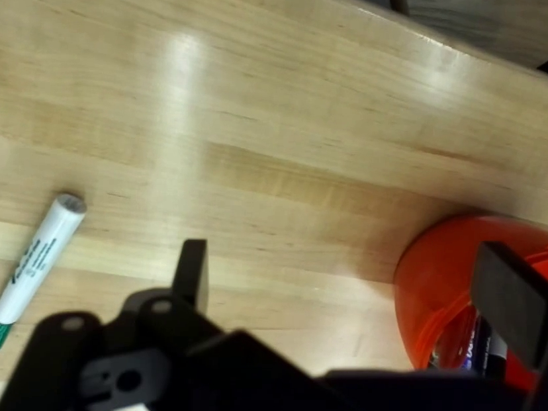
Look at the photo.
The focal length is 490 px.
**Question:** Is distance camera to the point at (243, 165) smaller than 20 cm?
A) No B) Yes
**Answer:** A) No

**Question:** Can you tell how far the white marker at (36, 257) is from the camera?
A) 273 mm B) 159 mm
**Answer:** A) 273 mm

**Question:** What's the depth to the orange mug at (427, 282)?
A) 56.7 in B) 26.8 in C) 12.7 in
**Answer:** C) 12.7 in

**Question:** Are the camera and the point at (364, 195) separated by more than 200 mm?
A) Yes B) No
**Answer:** A) Yes

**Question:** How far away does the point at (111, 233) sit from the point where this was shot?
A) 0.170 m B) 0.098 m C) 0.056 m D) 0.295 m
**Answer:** D) 0.295 m

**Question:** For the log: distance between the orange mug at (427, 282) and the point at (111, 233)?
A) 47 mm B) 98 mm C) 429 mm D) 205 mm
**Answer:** D) 205 mm

